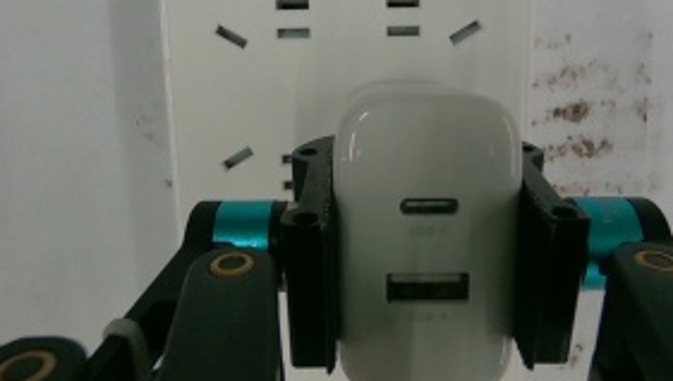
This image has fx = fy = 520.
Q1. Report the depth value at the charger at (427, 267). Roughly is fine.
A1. 0.09 m

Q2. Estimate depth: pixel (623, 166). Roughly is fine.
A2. 0.15 m

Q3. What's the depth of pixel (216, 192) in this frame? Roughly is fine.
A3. 0.13 m

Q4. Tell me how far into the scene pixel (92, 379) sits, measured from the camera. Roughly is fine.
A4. 0.06 m

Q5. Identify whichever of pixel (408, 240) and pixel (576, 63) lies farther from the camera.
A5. pixel (576, 63)

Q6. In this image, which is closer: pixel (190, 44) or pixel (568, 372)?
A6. pixel (190, 44)

